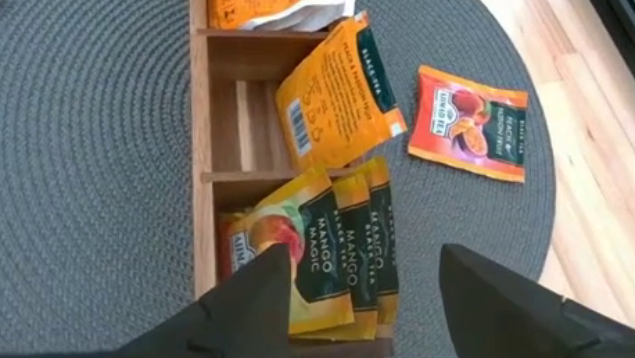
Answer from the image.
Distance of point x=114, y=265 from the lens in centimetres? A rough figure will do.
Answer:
22 centimetres
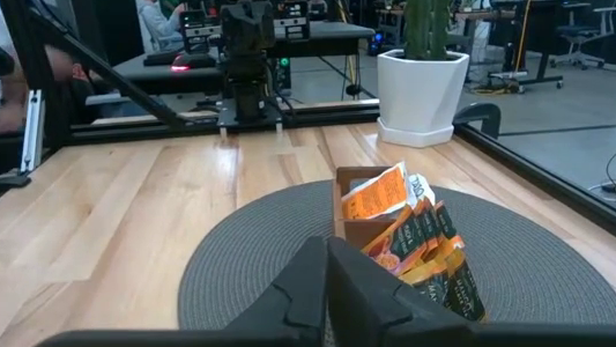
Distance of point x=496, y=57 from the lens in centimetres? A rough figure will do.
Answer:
508 centimetres
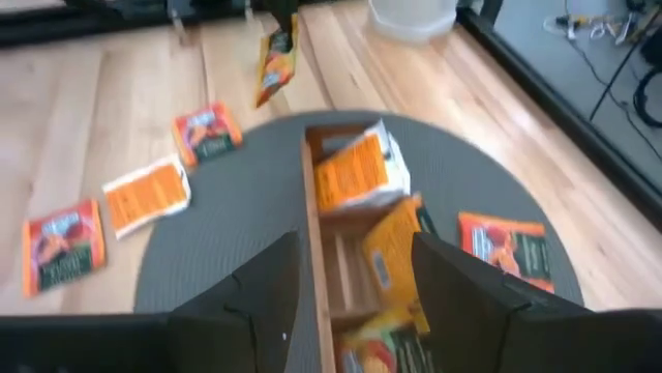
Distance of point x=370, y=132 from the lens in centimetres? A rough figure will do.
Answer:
29 centimetres
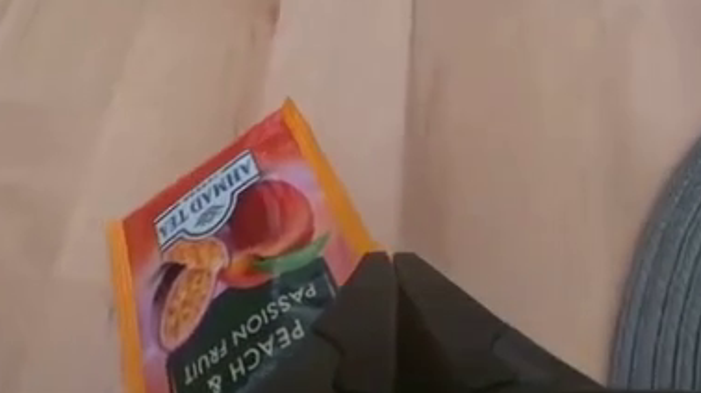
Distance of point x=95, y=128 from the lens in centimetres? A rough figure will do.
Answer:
18 centimetres
